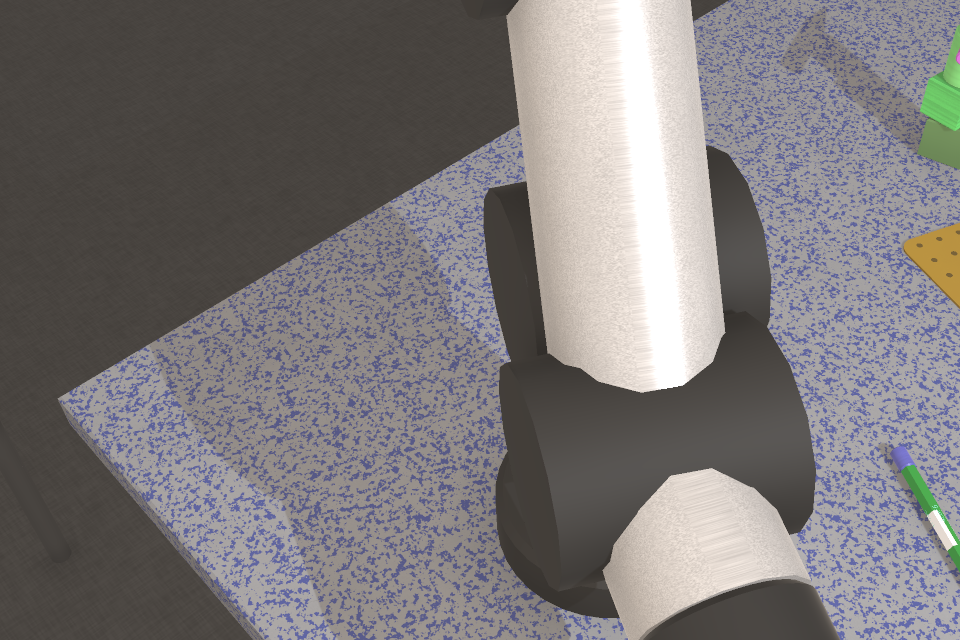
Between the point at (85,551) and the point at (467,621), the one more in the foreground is the point at (467,621).
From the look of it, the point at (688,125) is 403 millimeters from the camera.
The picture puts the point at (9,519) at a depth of 1641 millimeters.
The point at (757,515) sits 395 millimeters from the camera.
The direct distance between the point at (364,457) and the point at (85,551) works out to 1090 millimeters.
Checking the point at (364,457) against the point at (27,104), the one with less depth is the point at (364,457).
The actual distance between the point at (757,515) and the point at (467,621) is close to 224 millimeters.
